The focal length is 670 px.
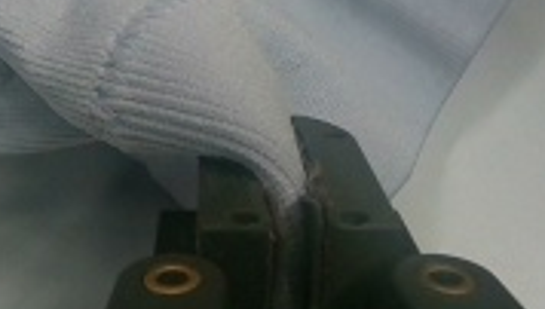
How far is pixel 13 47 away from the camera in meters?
0.098

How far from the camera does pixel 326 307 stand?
0.268 feet

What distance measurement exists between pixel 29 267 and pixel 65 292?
0.011 meters

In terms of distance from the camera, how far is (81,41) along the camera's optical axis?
96mm

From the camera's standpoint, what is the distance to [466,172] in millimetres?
190

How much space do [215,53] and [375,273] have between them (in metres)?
0.040

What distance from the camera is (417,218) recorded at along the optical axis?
0.181 metres

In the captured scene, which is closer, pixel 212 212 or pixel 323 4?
pixel 212 212

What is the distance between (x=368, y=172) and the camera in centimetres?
9.8

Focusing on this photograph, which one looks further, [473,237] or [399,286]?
[473,237]

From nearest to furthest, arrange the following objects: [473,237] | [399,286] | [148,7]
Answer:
[399,286], [148,7], [473,237]

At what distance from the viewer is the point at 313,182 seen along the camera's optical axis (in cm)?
9.6

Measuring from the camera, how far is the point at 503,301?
7.2 centimetres

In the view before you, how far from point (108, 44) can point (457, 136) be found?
0.415 ft

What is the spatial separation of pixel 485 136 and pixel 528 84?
0.083ft

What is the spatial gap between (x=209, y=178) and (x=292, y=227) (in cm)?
1.3

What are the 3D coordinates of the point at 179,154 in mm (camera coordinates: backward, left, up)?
(-104, 15, 0)

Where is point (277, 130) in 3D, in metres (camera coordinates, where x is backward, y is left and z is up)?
(-0.099, 0.000, 0.004)

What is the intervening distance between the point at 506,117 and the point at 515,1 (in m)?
0.046

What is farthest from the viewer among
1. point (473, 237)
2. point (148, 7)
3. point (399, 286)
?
point (473, 237)

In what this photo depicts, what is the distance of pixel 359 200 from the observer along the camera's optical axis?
9.0 cm

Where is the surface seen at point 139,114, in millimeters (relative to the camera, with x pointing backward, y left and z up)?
(-96, 20, 6)
